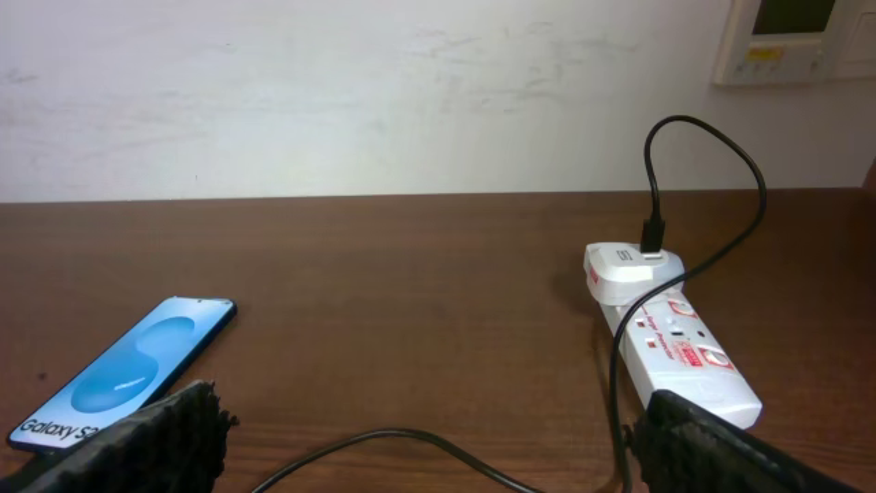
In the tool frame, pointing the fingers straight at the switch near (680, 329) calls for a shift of 180 mm right and 120 mm down.
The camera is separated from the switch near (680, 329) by 325 mm.
